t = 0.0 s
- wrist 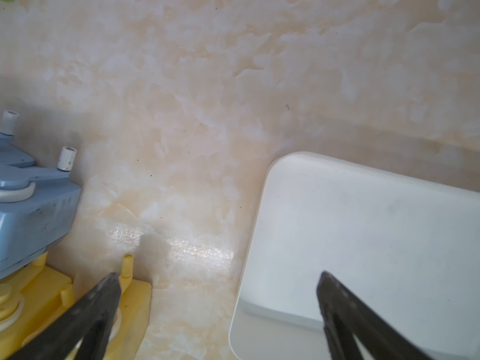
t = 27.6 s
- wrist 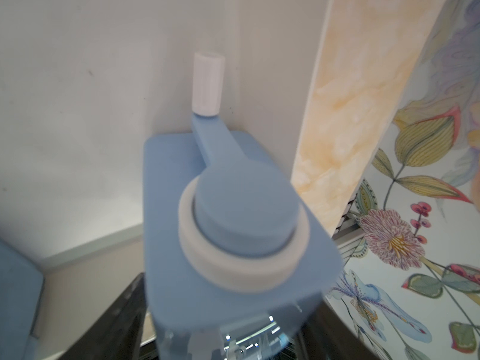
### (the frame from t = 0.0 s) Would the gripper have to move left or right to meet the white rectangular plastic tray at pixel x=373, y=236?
Right

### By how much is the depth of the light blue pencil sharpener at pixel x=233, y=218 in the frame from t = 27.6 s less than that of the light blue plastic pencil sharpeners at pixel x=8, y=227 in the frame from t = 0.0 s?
9.6 cm

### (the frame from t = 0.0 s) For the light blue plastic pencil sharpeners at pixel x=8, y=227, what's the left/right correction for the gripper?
Left: 14.9 cm

